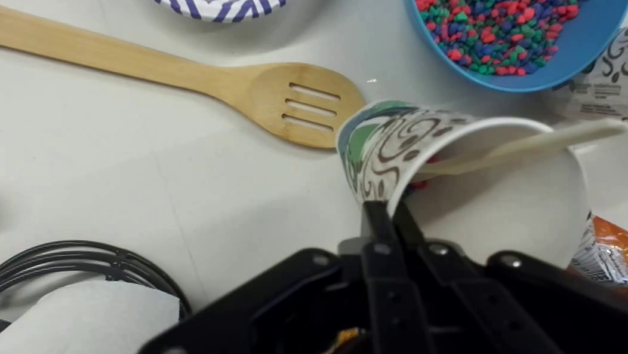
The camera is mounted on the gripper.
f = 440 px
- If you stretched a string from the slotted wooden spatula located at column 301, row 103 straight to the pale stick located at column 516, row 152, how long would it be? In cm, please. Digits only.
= 18.5
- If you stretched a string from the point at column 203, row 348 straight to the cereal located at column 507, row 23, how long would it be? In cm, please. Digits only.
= 32.3
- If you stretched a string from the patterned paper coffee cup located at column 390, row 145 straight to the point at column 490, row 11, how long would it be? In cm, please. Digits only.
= 20.7
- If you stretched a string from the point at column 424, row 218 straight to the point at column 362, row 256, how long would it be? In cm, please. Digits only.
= 12.4
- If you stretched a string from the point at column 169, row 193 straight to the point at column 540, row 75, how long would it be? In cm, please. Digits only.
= 28.2
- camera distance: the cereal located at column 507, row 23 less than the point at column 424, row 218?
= No
